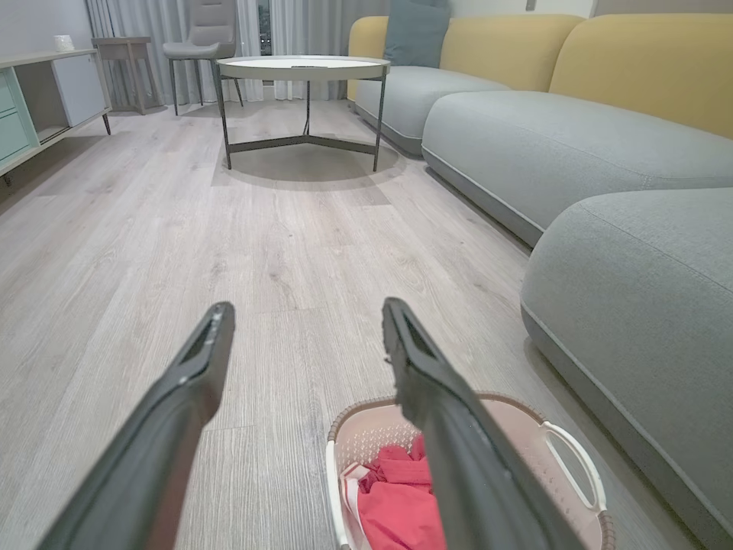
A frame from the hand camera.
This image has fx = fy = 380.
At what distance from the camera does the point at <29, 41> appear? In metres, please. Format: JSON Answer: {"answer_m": 2.00}
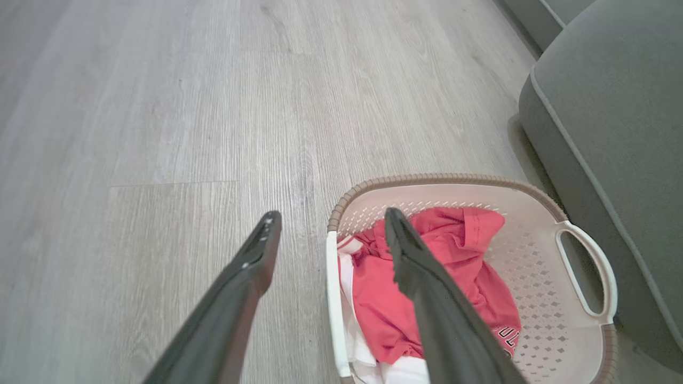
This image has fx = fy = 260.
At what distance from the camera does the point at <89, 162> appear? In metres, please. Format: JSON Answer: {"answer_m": 0.39}
